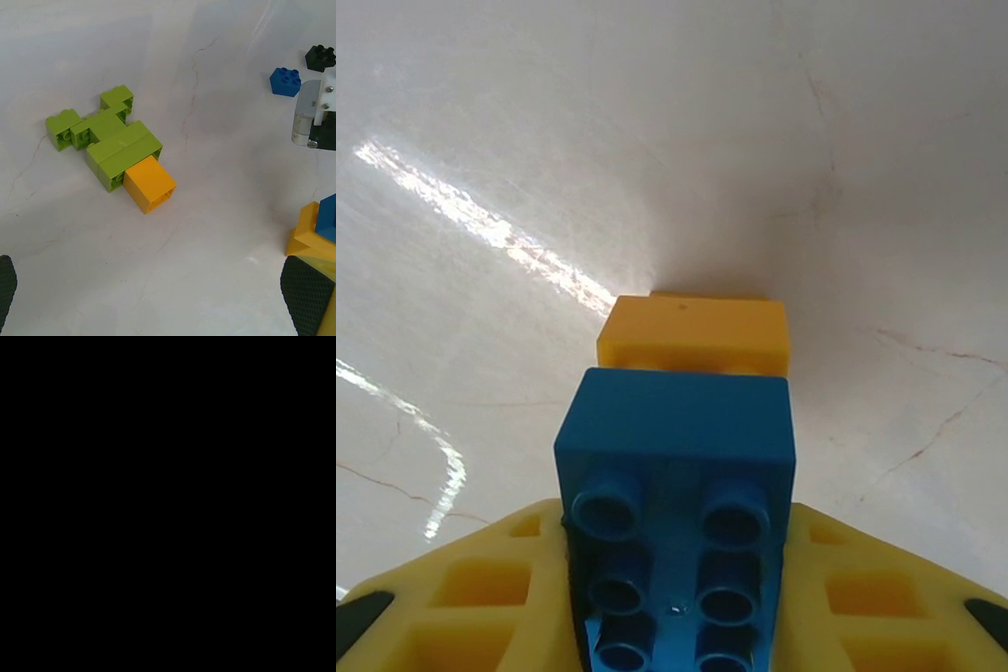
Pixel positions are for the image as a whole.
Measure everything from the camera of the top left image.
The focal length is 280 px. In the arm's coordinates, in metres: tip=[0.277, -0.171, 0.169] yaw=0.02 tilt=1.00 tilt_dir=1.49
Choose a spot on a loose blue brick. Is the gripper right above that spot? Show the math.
Loose blue brick: pixel (285, 80)
Where the gripper would land: (120, 305)
Gap right in the image ≈ 0.209 m
Gap up in the image ≈ 0.271 m
Image right, in the arm's axes = (cos(yaw), sin(yaw)) = (cos(0.02), sin(0.02)) = (1.000, 0.020)
Image up, in the arm's axes = (-sin(yaw), cos(yaw)) = (-0.020, 1.000)
Move = gap right × image right + gap up × image up = 0.209 × (1.000, 0.020) + 0.271 × (-0.020, 1.000) = (0.204, 0.275) m
New position = tip + move = (0.277, -0.171) + (0.204, 0.275) = (0.481, 0.104) m
Distance to move = √(0.204² + 0.275²) = 0.342 m
Lined up (within 0.02 m)? 0.342 ≥ 0.02, so no
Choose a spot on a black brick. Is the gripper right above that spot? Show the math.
Black brick: pixel (320, 57)
Where the gripper would land: (120, 305)
Gap right in the image ≈ 0.276 m
Gap up in the image ≈ 0.322 m
Image right, in the arm's axes = (cos(yaw), sin(yaw)) = (cos(0.02), sin(0.02)) = (1.000, 0.020)
Image up, in the arm's axes = (-sin(yaw), cos(yaw)) = (-0.020, 1.000)
Move = gap right × image right + gap up × image up = 0.276 × (1.000, 0.020) + 0.322 × (-0.020, 1.000) = (0.270, 0.328) m
New position = tip + move = (0.277, -0.171) + (0.270, 0.328) = (0.547, 0.157) m
Distance to move = √(0.270² + 0.328²) = 0.425 m
Lined up (within 0.02 m)? 0.425 ≥ 0.02, so no
